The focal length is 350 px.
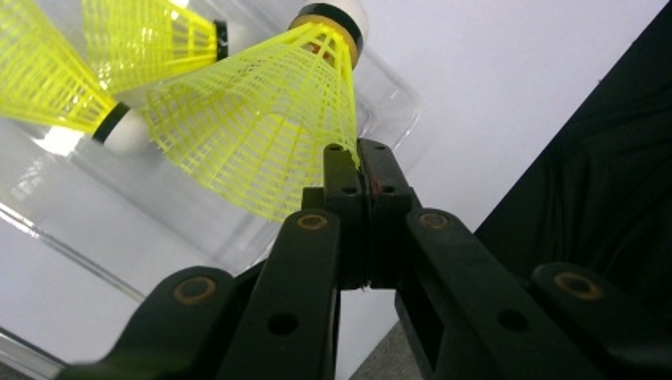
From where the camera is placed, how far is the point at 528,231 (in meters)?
0.34

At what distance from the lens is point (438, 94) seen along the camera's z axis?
0.24 metres

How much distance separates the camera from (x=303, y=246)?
0.230 feet

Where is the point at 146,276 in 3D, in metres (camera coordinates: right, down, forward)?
(-0.128, 0.058, 0.231)

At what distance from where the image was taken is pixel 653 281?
309 mm

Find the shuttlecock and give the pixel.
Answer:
[262,125]

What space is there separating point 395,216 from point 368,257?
0.044 feet

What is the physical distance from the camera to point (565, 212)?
34.3 cm

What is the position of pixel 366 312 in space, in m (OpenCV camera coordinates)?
(0.023, 0.093, 0.262)

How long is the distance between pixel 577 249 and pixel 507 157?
0.535 ft

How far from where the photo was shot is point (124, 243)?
225 millimetres

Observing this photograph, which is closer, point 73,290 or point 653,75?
point 73,290

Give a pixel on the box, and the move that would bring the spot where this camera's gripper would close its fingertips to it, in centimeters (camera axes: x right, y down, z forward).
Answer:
(389, 108), offset (3.2, -5.2, 13.0)

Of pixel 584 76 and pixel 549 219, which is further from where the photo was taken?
pixel 549 219

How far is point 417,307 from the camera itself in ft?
0.26

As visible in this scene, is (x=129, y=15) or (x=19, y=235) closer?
(x=129, y=15)

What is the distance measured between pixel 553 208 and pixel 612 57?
0.15 m

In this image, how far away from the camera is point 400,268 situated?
0.290 ft

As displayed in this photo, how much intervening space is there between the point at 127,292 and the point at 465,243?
0.24m
